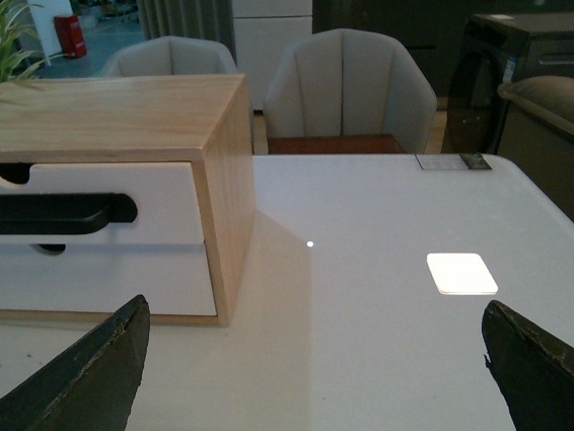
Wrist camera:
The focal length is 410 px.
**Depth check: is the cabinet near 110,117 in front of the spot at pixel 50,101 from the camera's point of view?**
yes

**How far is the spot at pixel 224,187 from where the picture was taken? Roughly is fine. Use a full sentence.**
From the viewpoint of this photo, the spot at pixel 224,187 is 41 cm away.

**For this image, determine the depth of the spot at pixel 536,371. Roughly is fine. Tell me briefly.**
The spot at pixel 536,371 sits 8 cm from the camera.

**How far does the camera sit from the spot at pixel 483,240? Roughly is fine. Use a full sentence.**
In this image, the depth of the spot at pixel 483,240 is roughly 61 cm.

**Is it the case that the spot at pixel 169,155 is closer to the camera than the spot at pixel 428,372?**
yes

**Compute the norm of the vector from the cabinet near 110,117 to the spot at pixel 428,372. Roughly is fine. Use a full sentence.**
In the real scene, the cabinet near 110,117 and the spot at pixel 428,372 are separated by 42 cm, point to point.

